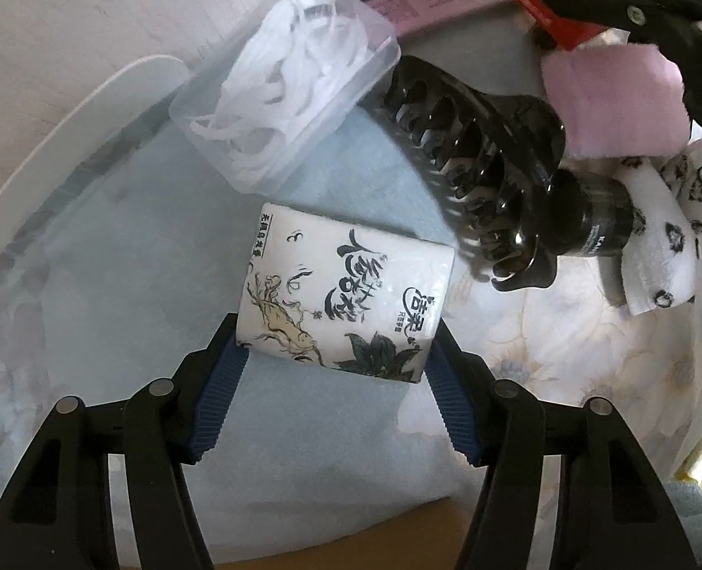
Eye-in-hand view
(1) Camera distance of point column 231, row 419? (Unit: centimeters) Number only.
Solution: 13.4
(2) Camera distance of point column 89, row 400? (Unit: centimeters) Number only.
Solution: 12.8
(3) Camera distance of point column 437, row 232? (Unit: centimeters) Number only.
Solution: 12.7
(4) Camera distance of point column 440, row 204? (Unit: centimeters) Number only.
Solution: 12.6
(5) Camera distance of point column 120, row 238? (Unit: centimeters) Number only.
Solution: 12.2
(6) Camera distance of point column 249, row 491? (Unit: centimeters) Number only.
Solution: 13.6
